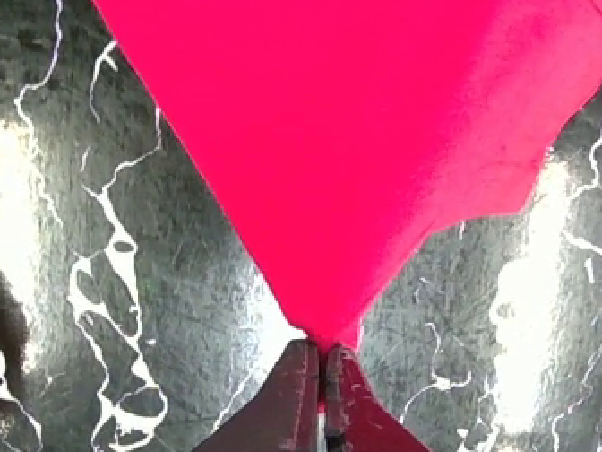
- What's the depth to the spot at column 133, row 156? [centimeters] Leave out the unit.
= 25.2
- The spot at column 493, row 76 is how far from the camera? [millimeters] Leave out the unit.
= 233
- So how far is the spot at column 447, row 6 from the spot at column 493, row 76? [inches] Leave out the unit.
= 1.1
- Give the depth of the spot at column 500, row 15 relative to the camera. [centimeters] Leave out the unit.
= 23.4
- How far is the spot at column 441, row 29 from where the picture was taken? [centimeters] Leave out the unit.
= 22.7
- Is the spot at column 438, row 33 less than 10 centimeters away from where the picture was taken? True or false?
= false
